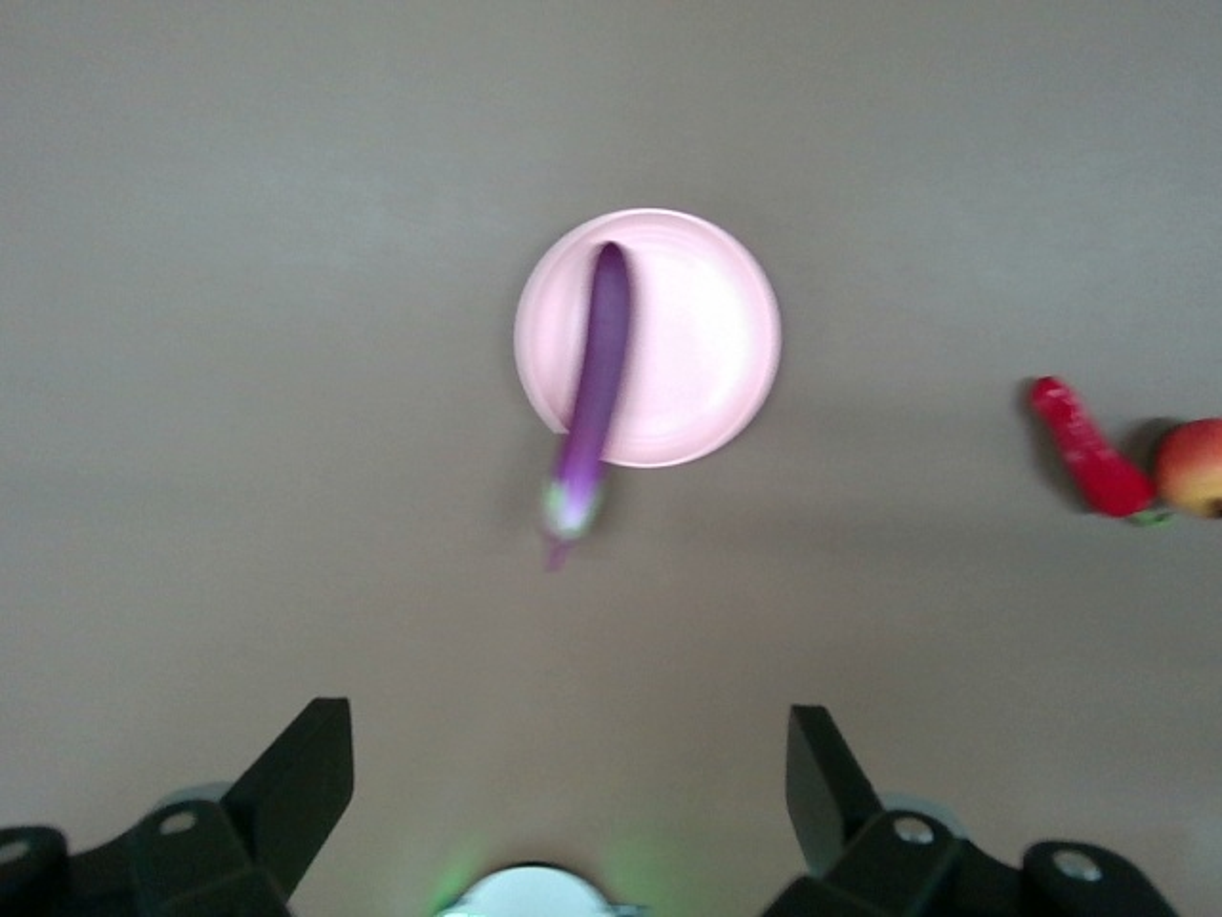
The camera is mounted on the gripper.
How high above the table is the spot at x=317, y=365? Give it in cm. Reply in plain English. Its height is 0.0 centimeters.
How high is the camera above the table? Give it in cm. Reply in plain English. The camera is at 60.4 centimeters.
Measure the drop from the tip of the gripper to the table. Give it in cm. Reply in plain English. The tips are 45.7 centimeters up.
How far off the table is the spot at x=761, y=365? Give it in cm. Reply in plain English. It's 1.9 centimeters up.
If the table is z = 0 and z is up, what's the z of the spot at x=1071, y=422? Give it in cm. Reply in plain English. Its height is 3.0 centimeters.
